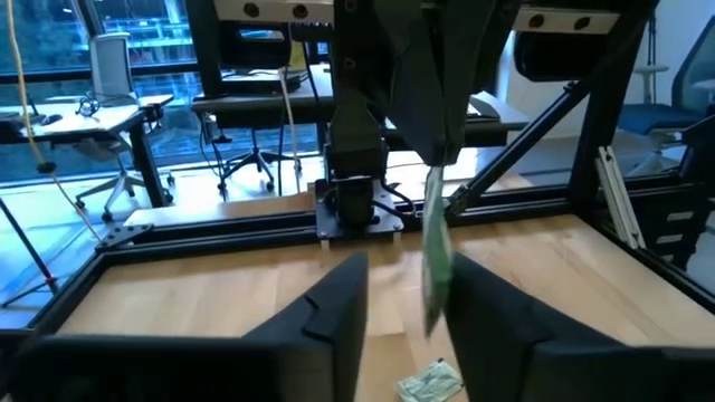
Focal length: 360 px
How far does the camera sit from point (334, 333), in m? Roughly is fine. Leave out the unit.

0.06

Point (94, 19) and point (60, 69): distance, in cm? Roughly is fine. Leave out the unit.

46

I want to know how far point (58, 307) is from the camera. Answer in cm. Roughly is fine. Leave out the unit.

41

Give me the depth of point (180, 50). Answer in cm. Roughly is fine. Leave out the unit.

279

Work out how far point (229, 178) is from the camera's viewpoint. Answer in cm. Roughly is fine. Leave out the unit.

291

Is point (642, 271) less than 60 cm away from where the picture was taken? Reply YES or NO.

YES

